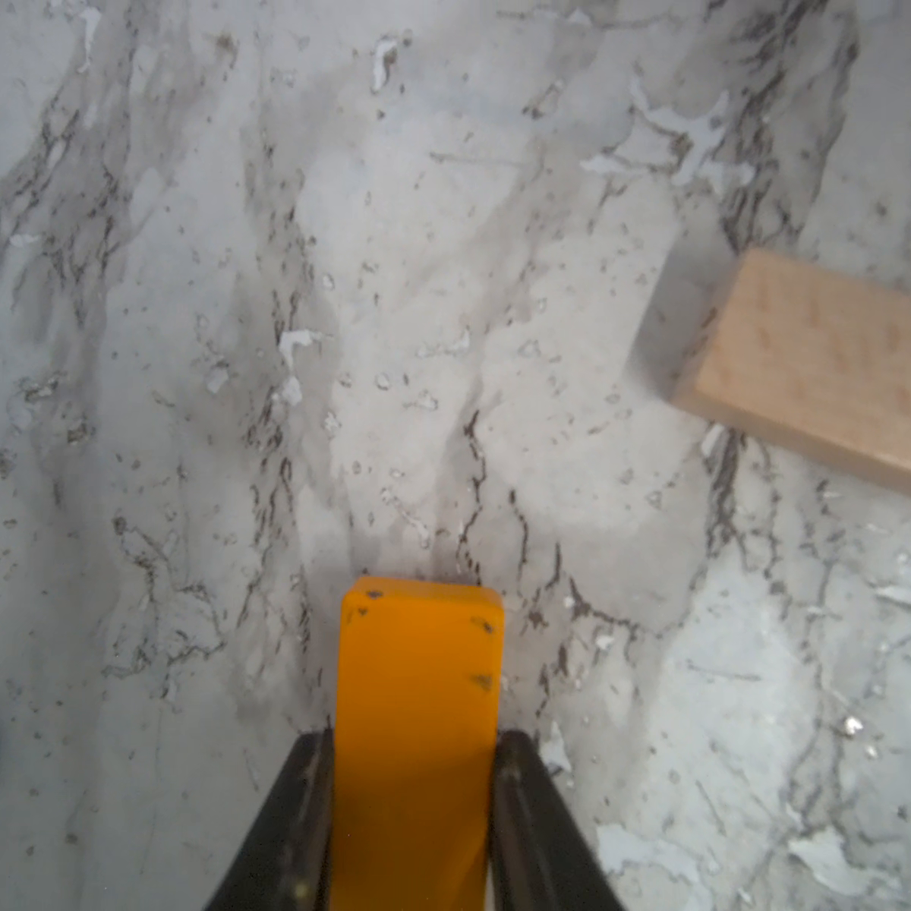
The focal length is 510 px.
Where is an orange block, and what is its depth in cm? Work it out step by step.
Location: (422, 634)
Edge pixels: (335, 742), (493, 752)
Size in the image = sqrt((493 - 335)**2 + (752 - 742)**2) = 158 px
Actual size ~ 2.5 cm
Distance from the camera = focal length * actual size / size in the image = 510 * 2.5 / 158 = 8.1 cm
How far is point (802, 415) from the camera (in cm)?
8.8
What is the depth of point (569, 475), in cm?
10.5
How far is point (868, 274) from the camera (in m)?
0.097
